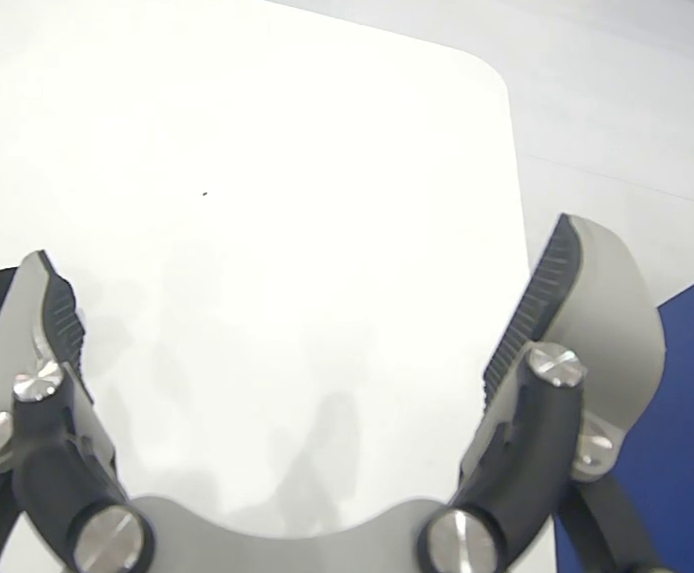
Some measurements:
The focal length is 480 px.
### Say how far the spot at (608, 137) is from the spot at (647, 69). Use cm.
about 55.7 centimetres

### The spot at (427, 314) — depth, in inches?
about 12.5 inches

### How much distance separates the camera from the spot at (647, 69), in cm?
about 187.9 centimetres

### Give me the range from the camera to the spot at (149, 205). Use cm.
about 30.4 centimetres

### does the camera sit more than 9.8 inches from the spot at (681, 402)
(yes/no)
yes

